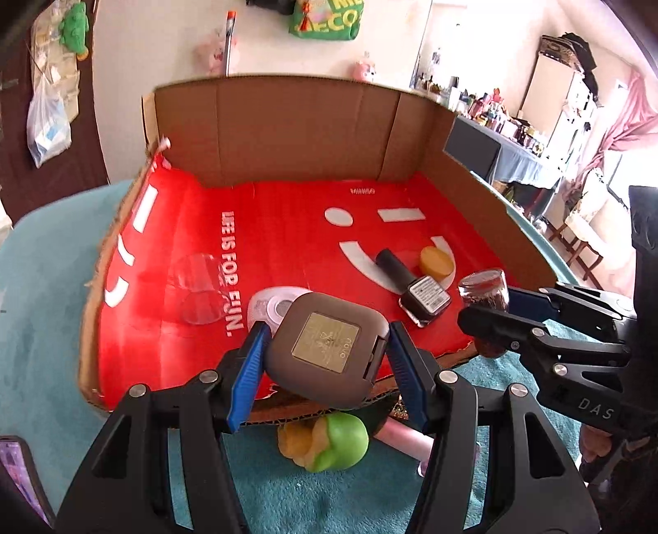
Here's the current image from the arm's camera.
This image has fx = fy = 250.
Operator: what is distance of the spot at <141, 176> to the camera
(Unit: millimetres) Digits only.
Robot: 172
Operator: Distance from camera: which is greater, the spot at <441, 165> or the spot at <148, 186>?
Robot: spot at <441, 165>
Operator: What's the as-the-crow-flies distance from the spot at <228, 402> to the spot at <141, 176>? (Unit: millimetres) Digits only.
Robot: 209
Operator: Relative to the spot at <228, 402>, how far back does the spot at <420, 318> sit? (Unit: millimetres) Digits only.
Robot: 124
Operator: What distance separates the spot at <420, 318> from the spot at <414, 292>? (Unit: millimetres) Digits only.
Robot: 22
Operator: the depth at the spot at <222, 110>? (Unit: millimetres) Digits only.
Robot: 218
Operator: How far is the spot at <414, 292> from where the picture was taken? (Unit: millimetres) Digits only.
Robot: 193
